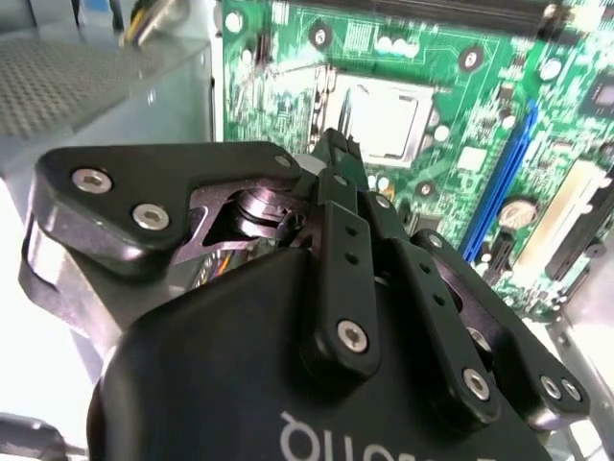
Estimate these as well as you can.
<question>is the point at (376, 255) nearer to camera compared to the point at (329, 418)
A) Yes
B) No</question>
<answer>B</answer>
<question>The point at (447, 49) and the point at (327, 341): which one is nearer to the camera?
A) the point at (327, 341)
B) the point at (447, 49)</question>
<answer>A</answer>
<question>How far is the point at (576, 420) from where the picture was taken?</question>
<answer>3 inches</answer>
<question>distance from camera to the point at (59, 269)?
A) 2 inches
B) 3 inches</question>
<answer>B</answer>
